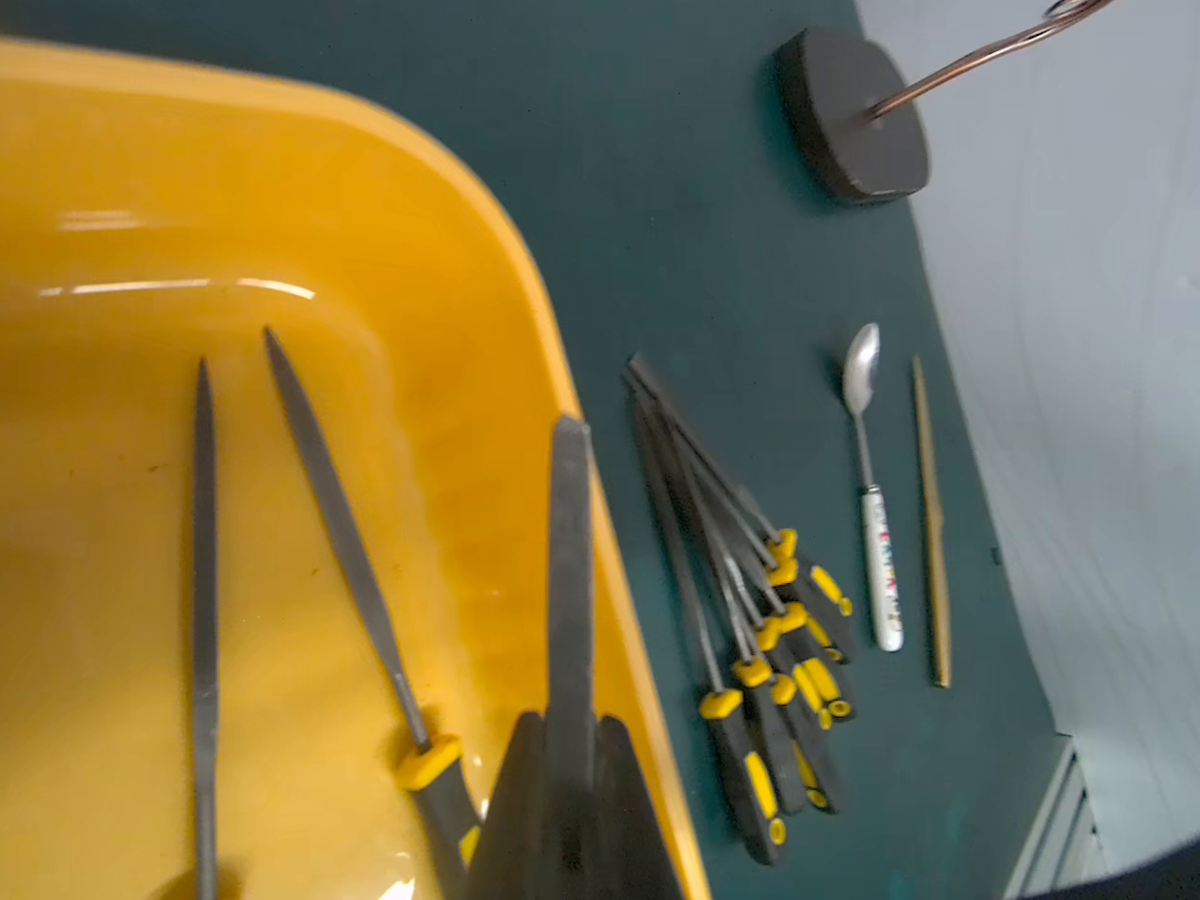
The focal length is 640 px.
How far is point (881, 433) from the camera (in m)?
0.415
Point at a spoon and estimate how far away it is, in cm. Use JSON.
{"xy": [862, 352], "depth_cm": 38.5}
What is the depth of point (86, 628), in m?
0.133
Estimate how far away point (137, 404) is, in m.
0.147
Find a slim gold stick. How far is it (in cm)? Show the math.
Location: (925, 434)
Edge pixels: (922, 369), (946, 687)
Apparent size = sqrt((946 - 922)^2 + (687 - 369)^2) = 319 px
Physical size ≈ 20.7 cm
Distance = focal length * physical size / apparent size = 640 * 20.7 / 319 = 41.5 cm
